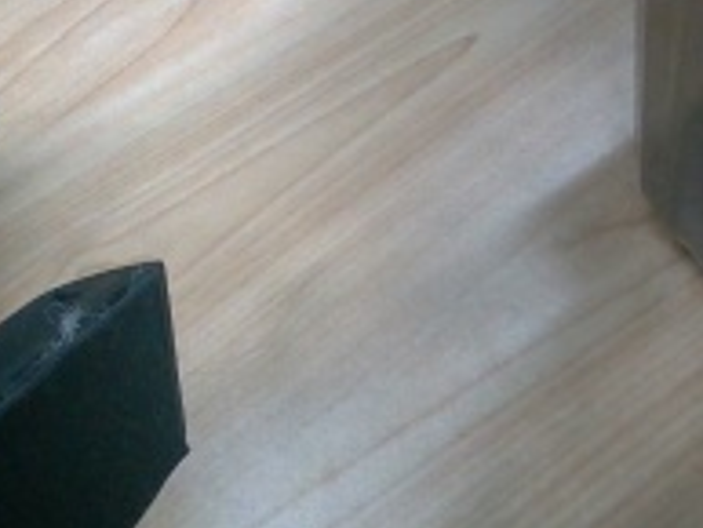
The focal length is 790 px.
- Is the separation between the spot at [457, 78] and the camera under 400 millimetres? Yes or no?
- yes
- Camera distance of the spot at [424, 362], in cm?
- about 15.3 centimetres
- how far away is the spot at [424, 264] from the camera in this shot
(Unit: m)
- about 0.164 metres
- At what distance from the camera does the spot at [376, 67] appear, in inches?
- about 7.6 inches
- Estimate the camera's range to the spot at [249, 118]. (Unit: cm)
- about 19.3 centimetres
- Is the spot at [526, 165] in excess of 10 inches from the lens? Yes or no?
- no
